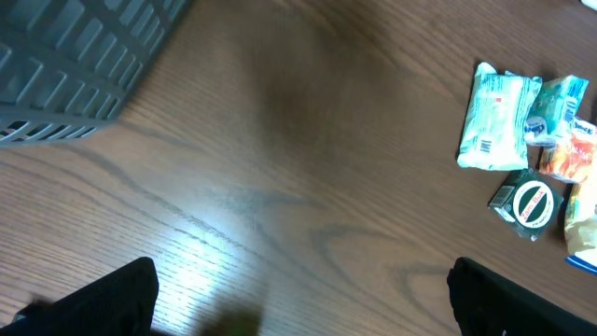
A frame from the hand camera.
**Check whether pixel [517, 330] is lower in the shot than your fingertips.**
Yes.

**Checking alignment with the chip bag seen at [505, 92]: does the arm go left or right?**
Right!

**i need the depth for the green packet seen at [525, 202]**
Its depth is about 14.0 inches.

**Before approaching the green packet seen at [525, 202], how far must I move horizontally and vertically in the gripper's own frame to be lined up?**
It's 10.5 inches to the right and 4.7 inches down.

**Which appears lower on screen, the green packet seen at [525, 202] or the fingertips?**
In the frame, the fingertips appear lower than the green packet seen at [525, 202].

